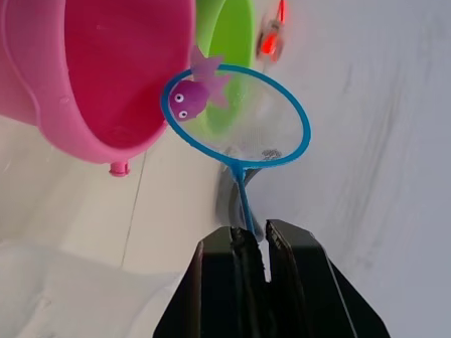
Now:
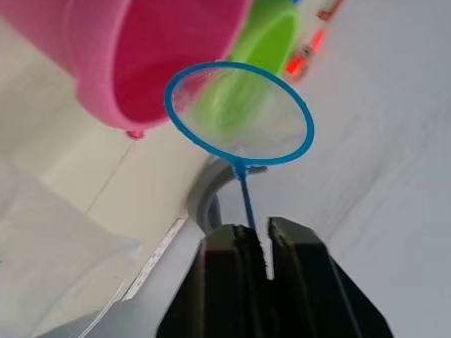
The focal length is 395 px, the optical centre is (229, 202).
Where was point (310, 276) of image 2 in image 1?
on the gripper
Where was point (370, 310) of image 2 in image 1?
on the gripper
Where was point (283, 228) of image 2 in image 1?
on the gripper
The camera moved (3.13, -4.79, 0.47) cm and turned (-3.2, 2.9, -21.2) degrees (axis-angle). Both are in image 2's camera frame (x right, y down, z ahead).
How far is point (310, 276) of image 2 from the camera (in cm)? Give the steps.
Same point in image 1: it moves with the camera, so can't triangulate
Estimated depth ≈ 6.7 cm
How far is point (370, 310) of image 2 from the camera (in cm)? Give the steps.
Same point in image 1: it moves with the camera, so can't triangulate
Estimated depth ≈ 6.6 cm
